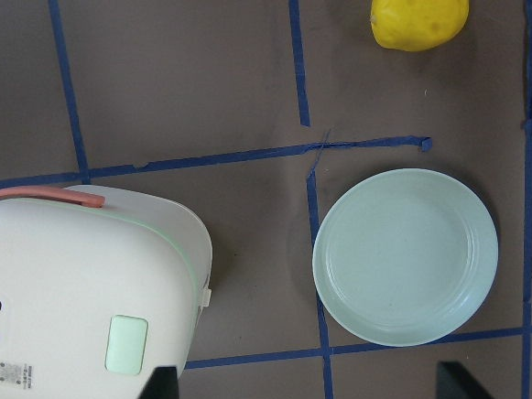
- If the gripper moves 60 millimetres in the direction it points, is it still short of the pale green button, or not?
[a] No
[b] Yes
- [b] Yes
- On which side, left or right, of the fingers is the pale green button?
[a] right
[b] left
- [b] left
